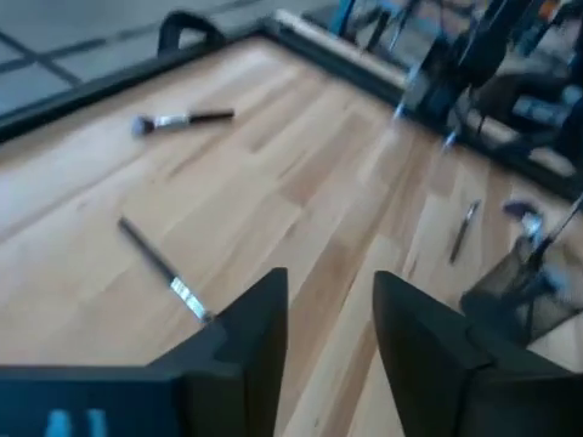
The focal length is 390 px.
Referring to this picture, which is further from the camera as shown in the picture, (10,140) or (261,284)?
(10,140)

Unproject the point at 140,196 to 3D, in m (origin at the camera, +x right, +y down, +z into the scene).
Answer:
(-0.150, -0.022, 0.395)

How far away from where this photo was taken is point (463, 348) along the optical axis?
6.4 centimetres

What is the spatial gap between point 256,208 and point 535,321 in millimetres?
297

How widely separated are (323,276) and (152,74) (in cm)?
37.1

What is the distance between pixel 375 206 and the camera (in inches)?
19.85

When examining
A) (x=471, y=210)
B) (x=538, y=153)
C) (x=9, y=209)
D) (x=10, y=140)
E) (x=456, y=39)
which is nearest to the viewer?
(x=9, y=209)

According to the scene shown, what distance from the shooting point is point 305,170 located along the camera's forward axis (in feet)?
1.68

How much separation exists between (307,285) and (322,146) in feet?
0.83

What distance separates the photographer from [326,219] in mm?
457

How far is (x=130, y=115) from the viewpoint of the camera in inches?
18.81

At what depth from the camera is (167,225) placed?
14.96 inches

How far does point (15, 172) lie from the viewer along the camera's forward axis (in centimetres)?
36.7

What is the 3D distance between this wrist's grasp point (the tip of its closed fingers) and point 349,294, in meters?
0.29

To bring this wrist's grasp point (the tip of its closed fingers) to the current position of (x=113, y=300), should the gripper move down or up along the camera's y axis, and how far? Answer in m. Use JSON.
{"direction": "down", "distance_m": 0.044}

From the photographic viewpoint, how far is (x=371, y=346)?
0.35 m

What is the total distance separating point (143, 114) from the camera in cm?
48.6

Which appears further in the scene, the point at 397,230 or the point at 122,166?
the point at 397,230

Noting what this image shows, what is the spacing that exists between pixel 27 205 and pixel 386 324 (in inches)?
14.19

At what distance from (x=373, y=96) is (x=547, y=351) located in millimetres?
514

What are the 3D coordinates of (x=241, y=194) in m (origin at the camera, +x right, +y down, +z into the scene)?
(-0.056, -0.026, 0.441)

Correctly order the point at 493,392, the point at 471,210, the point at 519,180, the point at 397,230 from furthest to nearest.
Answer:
the point at 519,180
the point at 471,210
the point at 397,230
the point at 493,392

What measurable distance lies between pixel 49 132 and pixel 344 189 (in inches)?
13.33

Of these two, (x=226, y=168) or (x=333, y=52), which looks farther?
(x=333, y=52)

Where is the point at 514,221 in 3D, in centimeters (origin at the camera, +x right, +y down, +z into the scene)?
(34.1, 0.5, 58.9)

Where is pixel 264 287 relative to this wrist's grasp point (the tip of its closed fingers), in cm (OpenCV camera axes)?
(-1.9, -0.4, -1.8)

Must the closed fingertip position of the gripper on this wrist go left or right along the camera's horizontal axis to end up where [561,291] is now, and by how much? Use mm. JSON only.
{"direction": "right", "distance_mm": 221}
